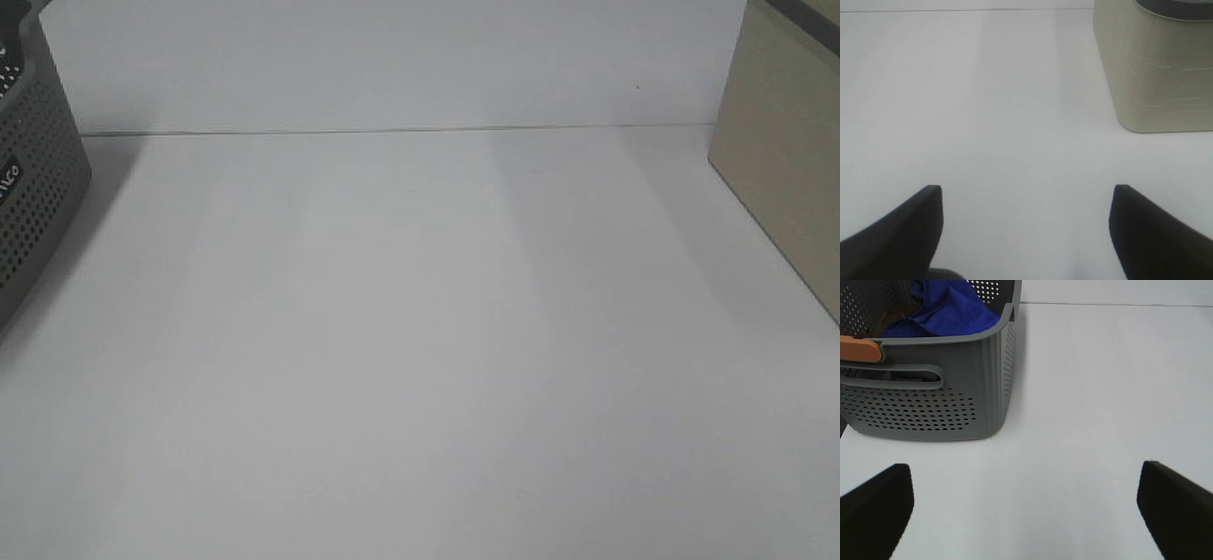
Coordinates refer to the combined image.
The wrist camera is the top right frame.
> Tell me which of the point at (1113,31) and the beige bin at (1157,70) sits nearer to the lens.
the beige bin at (1157,70)
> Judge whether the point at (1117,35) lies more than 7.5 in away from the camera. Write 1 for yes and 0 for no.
1
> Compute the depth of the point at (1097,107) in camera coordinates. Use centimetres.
45.9 cm
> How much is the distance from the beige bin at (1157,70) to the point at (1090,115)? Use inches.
4.8 in
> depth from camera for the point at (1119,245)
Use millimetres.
114 mm
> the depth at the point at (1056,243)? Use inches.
13.0 in
